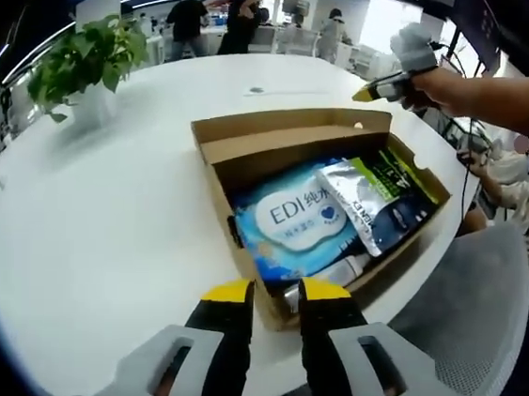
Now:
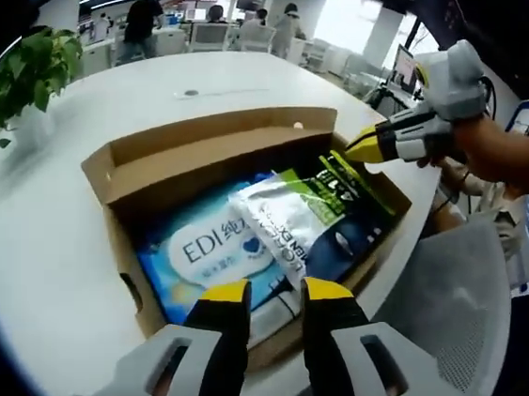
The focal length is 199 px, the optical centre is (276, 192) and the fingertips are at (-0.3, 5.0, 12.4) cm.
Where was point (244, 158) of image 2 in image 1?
[318, 145]
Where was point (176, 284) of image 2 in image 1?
[260, 242]
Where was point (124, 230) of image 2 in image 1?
[219, 191]
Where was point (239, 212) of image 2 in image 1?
[322, 184]
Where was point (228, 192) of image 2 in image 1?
[308, 170]
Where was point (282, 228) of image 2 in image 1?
[354, 200]
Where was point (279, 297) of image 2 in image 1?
[346, 260]
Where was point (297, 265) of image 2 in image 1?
[365, 228]
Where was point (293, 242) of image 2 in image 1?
[362, 211]
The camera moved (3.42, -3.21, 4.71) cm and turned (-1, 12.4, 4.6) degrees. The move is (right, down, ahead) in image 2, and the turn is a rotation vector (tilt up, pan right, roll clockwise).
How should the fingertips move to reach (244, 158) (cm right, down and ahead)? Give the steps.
Match in image 1: (318, 145)
Lens distortion: too large to triangulate
Depth by eye ≈ 19.7 cm
Right of the camera ≈ -3.3 cm
Down from the camera ≈ -3.5 cm
From the fingertips = (right, down, depth) - fingertips = (-3.3, -3.5, 19.7) - (-0.3, 5.0, 12.4) = (-3.0, -8.5, 7.3) cm
Would the fingertips close on that exact spot? no
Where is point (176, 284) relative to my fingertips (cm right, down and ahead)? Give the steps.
Match in image 1: (260, 242)
Lens distortion: too large to triangulate
Depth by eye ≈ 14.8 cm
Right of the camera ≈ -9.1 cm
Down from the camera ≈ 8.3 cm
From the fingertips = (right, down, depth) - fingertips = (-9.1, 8.3, 14.8) - (-0.3, 5.0, 12.4) = (-8.8, 3.3, 2.4) cm
Would the fingertips close on that exact spot? no
